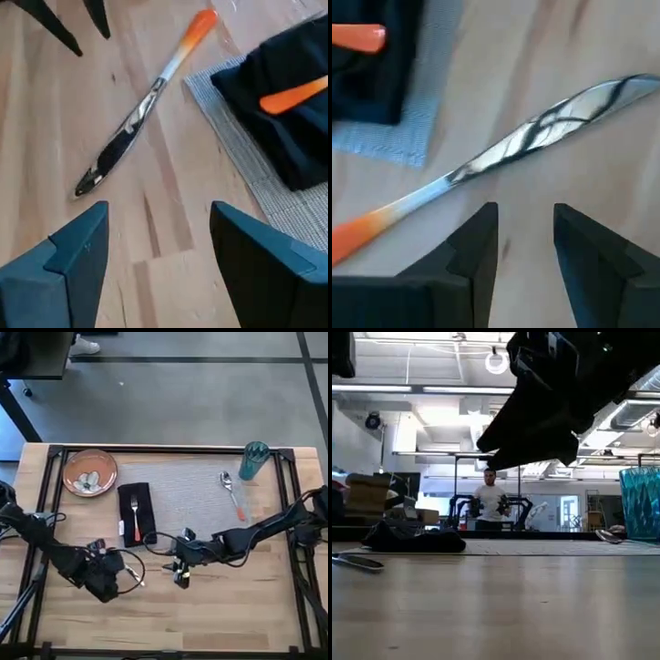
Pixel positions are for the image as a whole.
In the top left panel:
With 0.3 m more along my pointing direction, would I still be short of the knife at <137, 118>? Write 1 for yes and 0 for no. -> 0
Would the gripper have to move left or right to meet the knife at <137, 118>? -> left
